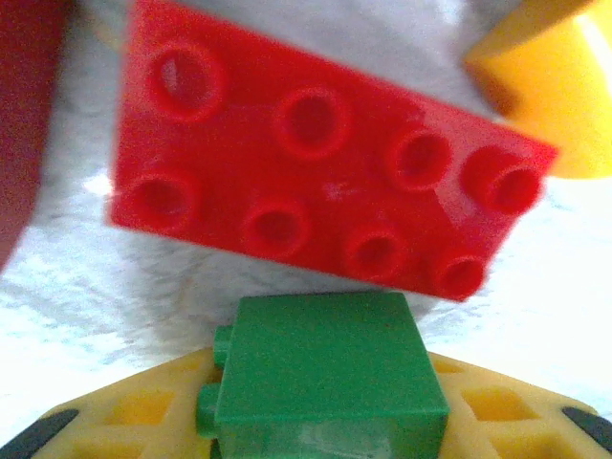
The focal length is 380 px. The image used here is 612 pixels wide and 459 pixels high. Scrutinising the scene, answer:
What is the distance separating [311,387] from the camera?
6.4 centimetres

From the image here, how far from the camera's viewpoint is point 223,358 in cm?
8.1

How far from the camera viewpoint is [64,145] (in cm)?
6.7

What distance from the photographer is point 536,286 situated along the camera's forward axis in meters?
0.096

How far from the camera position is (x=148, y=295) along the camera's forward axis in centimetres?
8.4

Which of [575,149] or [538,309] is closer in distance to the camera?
[575,149]

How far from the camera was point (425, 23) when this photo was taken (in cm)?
6.4

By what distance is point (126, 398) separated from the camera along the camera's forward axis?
0.070 meters

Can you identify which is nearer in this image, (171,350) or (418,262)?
(418,262)

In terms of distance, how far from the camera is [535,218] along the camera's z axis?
0.086m

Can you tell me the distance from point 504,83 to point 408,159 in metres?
0.026

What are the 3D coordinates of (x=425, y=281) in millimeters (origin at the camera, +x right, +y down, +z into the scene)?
(20, 9, 66)

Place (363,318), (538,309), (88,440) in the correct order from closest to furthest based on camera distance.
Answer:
(88,440)
(363,318)
(538,309)

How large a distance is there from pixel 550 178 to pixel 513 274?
0.026 meters

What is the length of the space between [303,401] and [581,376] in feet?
0.340

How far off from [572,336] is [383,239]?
0.084 m

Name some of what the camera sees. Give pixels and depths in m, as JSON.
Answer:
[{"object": "red eight-stud brick", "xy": [320, 187], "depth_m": 0.056}, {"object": "small green brick", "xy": [325, 368], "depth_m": 0.068}]

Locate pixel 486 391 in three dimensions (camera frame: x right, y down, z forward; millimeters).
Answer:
(33, 30, 69)
